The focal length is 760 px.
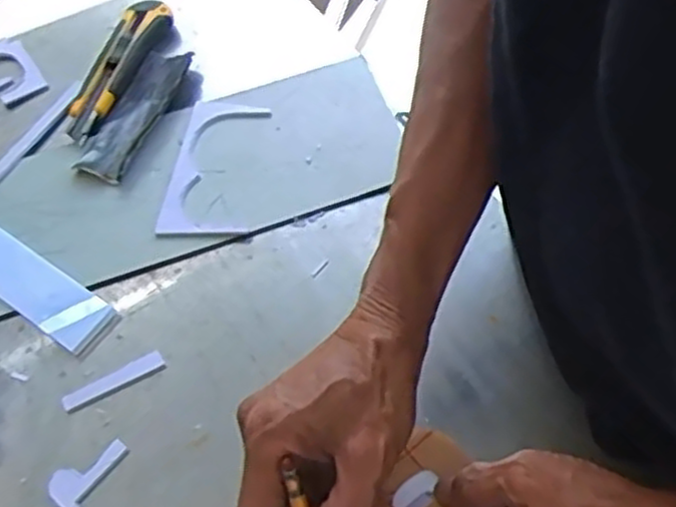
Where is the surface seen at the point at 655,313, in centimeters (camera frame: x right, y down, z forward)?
(11.6, 2.2, 27.6)

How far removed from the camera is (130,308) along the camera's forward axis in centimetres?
54.0

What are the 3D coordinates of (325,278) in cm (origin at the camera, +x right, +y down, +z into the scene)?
(-0.8, 1.7, 53.7)

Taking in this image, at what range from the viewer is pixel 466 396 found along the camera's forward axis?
50.0 centimetres

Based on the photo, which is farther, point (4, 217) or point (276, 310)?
point (4, 217)

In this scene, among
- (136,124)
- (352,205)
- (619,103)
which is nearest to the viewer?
(619,103)

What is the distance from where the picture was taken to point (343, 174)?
1.895ft

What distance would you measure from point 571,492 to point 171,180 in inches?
14.79

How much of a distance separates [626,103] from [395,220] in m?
0.15

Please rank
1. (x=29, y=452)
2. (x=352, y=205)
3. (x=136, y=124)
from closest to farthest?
(x=29, y=452)
(x=352, y=205)
(x=136, y=124)

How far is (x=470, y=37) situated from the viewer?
14.67 inches

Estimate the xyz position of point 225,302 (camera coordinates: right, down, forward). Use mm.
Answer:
(-78, 33, 539)

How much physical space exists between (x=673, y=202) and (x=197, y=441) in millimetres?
335

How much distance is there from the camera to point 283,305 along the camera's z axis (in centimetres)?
53.3

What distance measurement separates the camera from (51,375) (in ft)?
1.72

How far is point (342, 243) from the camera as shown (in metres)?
0.55

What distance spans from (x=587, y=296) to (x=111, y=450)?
31.4 cm

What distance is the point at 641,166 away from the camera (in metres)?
0.26

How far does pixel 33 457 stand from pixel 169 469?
0.09 m

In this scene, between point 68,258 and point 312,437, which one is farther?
point 68,258

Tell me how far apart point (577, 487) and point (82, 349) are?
1.106ft

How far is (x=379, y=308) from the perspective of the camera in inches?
15.10
